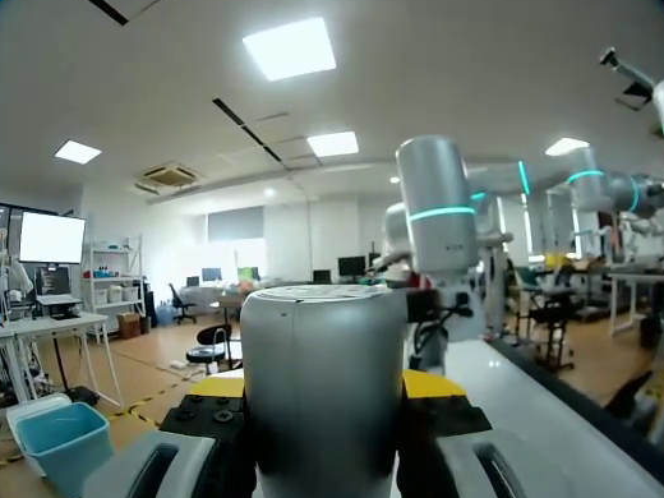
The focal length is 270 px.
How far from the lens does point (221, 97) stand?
2.116m

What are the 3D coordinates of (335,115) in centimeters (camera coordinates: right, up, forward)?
(3.6, 147.1, 272.9)

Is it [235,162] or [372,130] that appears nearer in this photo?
[372,130]

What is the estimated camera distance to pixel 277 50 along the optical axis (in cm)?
155.4

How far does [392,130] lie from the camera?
3.115m

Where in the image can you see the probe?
[324,350]

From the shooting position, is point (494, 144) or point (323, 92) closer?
point (323, 92)

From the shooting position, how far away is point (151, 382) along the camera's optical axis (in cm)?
189.6

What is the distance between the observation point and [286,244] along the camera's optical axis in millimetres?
5185

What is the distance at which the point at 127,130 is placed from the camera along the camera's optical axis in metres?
2.148

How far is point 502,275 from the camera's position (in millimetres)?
2089

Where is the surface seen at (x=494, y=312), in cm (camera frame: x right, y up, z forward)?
(147.2, -56.2, 208.3)

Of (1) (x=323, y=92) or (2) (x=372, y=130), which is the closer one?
(1) (x=323, y=92)

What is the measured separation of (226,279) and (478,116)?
5176 millimetres

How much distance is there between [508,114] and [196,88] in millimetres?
3323

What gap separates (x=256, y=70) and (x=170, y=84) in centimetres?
77.8

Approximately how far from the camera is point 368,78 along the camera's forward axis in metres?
2.081

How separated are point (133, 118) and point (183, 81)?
82.3cm
